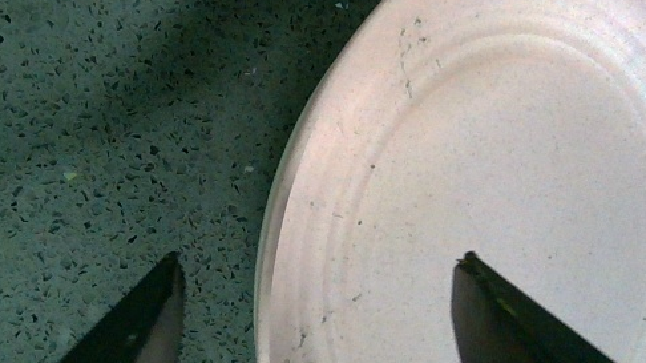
end effector tip to the cream-beige plate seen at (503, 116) distance (inches): 4.7
